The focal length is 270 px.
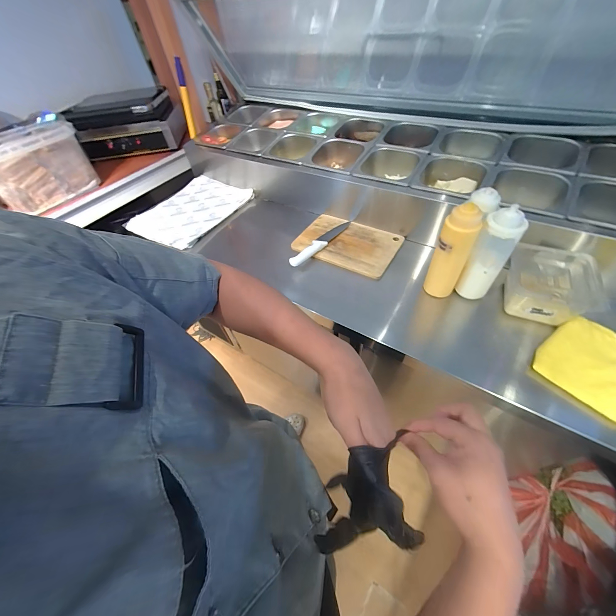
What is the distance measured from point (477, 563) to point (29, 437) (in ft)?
1.082

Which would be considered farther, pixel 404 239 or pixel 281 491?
pixel 404 239

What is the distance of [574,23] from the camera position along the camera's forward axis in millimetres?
684

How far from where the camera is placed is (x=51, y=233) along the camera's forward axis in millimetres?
196

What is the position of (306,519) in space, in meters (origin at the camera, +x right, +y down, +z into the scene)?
(-0.002, 0.257, 0.329)

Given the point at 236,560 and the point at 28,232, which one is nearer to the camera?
the point at 28,232

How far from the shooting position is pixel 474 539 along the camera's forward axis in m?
0.232

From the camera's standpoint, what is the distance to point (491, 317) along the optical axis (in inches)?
26.77

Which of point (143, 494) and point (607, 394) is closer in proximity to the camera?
point (143, 494)

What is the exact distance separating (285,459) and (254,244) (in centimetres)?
94.2

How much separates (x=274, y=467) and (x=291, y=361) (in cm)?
101.1

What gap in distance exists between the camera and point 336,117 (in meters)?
1.044

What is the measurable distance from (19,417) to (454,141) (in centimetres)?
108.2

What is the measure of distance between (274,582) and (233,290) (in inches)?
11.67

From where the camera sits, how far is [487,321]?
0.686 m

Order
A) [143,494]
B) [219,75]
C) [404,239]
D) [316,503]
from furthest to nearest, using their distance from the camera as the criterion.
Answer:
1. [219,75]
2. [404,239]
3. [316,503]
4. [143,494]

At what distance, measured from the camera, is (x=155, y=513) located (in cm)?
15.2

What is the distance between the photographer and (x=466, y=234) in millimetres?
539

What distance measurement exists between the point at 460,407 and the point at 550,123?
0.928 m

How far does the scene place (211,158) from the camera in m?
1.251

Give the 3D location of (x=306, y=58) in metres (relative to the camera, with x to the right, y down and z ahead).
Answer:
(-0.004, -0.936, 1.017)

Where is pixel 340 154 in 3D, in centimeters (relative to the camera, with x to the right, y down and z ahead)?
(11.4, -53.8, 94.5)

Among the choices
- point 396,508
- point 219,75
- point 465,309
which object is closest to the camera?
point 396,508
